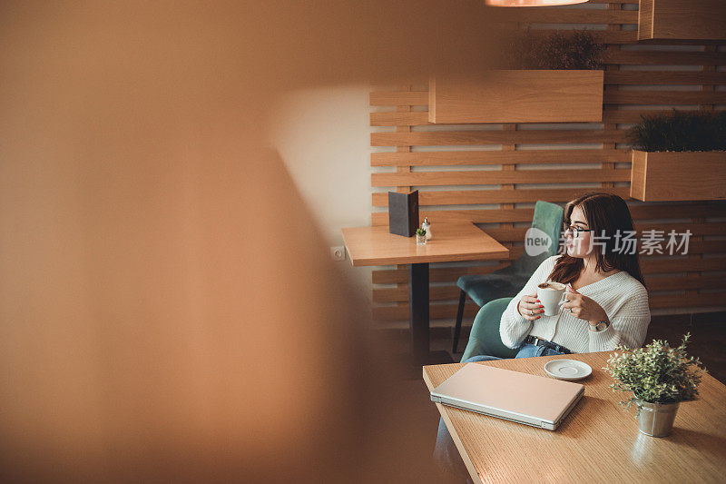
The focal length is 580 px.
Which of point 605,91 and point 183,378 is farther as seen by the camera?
point 605,91

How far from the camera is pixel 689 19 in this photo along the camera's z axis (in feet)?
11.6

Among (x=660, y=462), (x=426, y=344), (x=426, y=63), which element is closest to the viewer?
(x=426, y=63)

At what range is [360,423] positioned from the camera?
274 millimetres

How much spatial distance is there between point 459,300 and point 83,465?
391cm

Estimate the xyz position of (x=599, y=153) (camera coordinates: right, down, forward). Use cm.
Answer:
(171, -64, 419)

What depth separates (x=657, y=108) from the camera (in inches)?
164

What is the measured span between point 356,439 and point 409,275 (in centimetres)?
346

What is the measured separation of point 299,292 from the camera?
0.24 m

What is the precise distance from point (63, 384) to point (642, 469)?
119cm

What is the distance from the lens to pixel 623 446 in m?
1.23

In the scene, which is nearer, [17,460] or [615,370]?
[17,460]

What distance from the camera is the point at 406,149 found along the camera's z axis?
401 centimetres

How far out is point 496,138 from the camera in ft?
13.4

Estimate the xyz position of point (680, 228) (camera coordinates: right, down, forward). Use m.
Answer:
(2.39, -0.10, 4.37)

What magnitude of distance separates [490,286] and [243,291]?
11.5 ft

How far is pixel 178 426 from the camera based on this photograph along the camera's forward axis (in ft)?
0.75

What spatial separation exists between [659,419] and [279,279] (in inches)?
49.8

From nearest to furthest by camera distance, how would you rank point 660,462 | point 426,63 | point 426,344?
point 426,63 → point 660,462 → point 426,344

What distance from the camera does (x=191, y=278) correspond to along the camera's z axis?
0.70ft

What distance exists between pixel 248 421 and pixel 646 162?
418 centimetres

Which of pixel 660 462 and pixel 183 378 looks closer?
pixel 183 378

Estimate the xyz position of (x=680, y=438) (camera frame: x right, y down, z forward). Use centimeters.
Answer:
(68, 42, 124)
